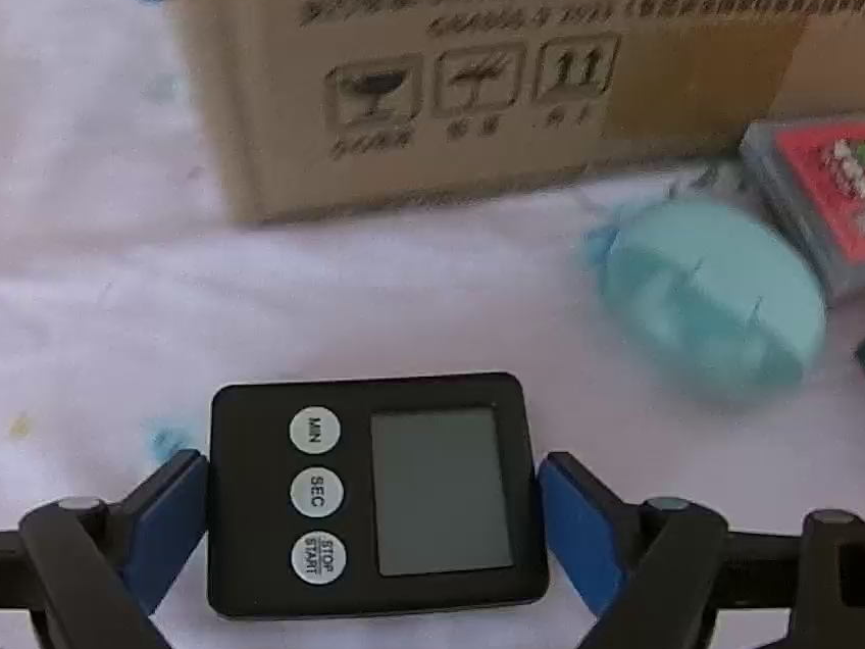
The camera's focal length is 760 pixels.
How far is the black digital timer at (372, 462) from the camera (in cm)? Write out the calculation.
Real size ≈ 4.5 cm
Opposite edges: (368, 380), (380, 613)
Size in the image = √((380 - 368)² + (613 - 380)²) = 233 px
Distance from the camera = focal length · real size / size in the image = 760 · 4.5 / 233 = 14.7 cm
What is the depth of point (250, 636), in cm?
14.0
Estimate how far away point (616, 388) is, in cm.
17.3
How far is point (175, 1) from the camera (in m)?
0.13
